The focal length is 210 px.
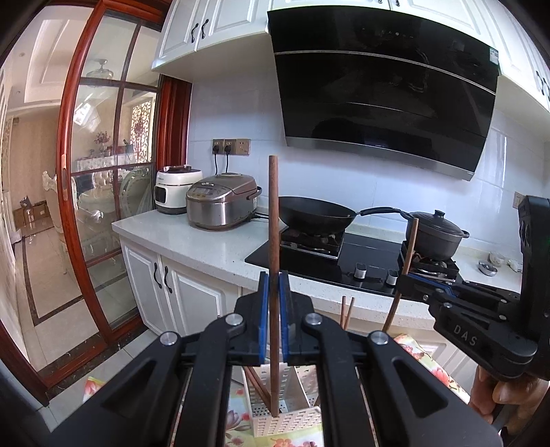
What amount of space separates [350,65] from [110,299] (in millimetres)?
1734

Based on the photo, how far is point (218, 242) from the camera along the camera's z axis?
756 mm

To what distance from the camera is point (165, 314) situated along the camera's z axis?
877 millimetres

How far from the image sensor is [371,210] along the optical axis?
738 millimetres

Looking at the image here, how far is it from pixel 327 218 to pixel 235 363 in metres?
0.588

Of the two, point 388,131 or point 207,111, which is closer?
point 388,131

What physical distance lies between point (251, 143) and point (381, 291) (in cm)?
94.5

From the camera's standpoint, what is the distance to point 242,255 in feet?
2.224

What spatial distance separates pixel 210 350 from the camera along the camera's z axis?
6.2 centimetres

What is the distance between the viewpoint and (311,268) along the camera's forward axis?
0.620m

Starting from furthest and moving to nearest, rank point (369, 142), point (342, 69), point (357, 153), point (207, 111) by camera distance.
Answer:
1. point (207, 111)
2. point (357, 153)
3. point (369, 142)
4. point (342, 69)

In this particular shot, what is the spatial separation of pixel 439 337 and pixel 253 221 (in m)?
0.886

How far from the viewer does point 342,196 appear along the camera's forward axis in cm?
97.5

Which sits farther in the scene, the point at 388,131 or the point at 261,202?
the point at 261,202

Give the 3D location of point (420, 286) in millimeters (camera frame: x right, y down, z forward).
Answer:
(123, 51, 142)

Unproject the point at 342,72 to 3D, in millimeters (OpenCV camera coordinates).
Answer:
(247, -555, 587)

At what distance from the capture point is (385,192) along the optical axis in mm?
889
